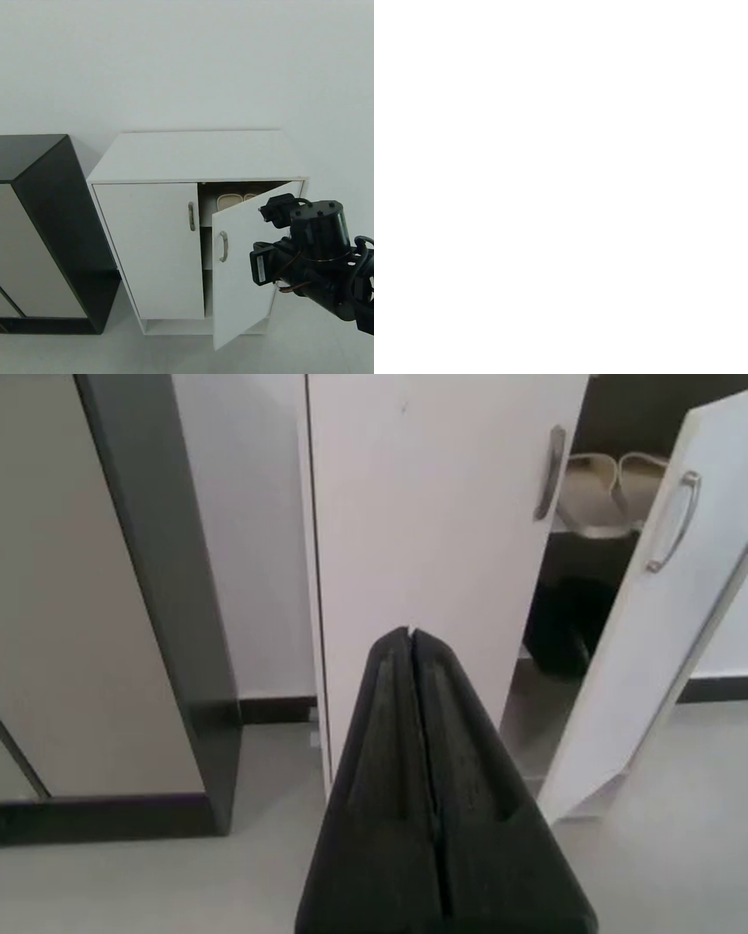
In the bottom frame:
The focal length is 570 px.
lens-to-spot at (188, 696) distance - 0.808 m
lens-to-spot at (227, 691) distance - 1.090 m
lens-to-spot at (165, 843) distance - 1.004 m
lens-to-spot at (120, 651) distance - 0.720 m
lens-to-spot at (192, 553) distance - 0.862 m
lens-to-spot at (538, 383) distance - 0.556 m
